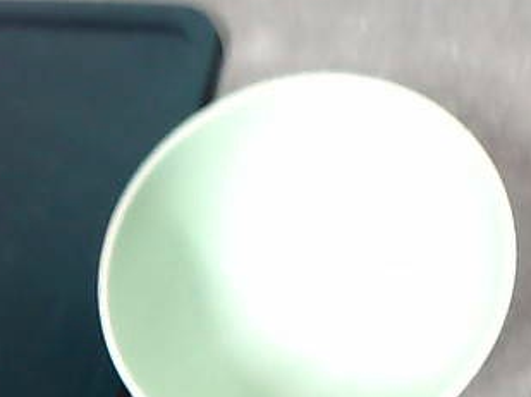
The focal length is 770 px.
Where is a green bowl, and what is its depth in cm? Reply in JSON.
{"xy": [306, 277], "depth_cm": 30.9}
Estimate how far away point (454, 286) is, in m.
0.291
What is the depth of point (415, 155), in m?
0.281
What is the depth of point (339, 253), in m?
0.310
